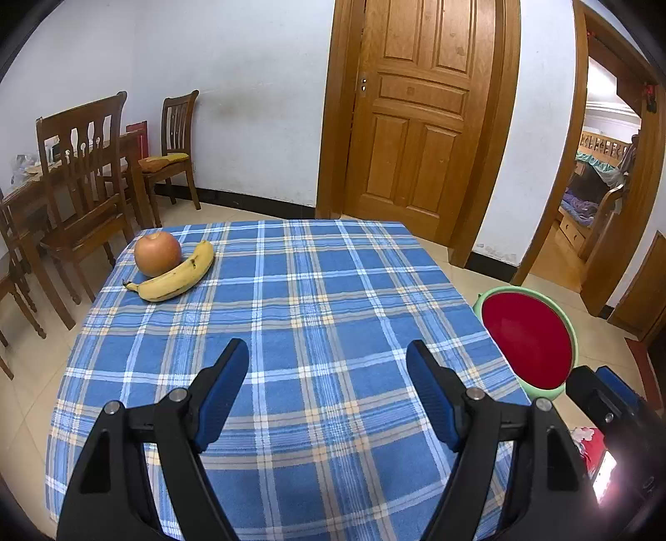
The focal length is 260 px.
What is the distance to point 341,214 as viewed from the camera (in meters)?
1.77

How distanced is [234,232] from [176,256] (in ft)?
0.43

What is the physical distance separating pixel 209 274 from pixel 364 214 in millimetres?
1504

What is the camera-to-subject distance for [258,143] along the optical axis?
143.4 centimetres

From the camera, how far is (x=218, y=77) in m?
1.19

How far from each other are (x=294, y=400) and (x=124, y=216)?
1.14 metres

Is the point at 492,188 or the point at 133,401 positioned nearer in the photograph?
the point at 133,401

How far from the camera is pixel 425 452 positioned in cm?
17.8

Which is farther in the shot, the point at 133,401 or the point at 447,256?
the point at 447,256

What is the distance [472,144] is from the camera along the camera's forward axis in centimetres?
118.0

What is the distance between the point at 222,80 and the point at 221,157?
566 millimetres

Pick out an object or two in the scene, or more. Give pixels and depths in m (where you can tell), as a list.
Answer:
- blue plaid tablecloth (291,316): 0.300 m
- open doorway (600,195)
- apple (157,253): 0.294 m
- banana (175,277): 0.285 m
- closed wooden door (416,121): 1.253 m

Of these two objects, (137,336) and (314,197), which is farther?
(314,197)

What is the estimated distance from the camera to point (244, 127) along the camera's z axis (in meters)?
1.39

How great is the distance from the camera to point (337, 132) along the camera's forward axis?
4.157 feet

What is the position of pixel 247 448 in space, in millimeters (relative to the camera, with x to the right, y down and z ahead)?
(-70, 146, 172)

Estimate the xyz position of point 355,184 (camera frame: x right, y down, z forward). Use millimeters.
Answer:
(168, -608, 1635)

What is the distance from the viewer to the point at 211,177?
1.69 metres
